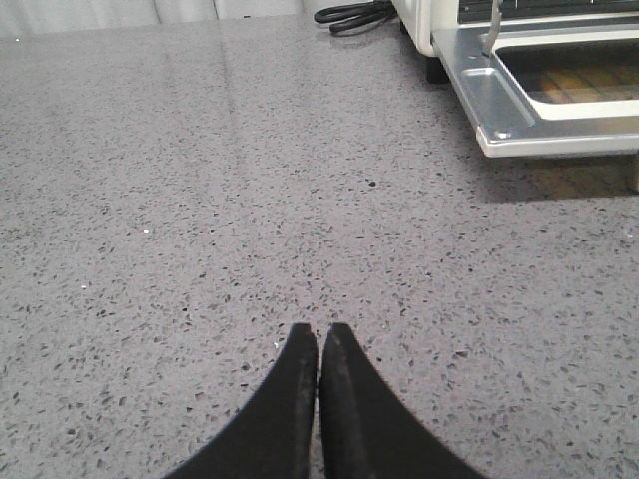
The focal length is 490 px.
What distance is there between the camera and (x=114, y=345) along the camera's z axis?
0.186 m

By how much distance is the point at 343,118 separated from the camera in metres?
0.340

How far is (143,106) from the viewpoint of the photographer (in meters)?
0.391

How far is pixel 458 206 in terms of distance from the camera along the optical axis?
0.240 meters

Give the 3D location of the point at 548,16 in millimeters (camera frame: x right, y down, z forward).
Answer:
(159, -141, 345)

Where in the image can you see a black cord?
(354, 13)

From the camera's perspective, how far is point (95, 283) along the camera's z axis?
0.216 metres

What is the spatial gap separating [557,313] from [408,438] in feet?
0.434

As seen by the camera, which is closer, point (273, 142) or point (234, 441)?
point (234, 441)

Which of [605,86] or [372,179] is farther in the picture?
[605,86]

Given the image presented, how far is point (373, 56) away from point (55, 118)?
0.271 meters

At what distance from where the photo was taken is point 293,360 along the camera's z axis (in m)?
0.092

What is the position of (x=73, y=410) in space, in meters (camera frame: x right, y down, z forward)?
(-0.081, 0.063, 0.164)

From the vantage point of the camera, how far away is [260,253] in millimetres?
224

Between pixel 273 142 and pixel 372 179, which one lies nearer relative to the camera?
pixel 372 179

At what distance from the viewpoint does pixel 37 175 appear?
30.6 cm

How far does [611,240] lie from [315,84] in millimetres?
259

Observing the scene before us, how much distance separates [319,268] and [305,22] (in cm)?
43.8
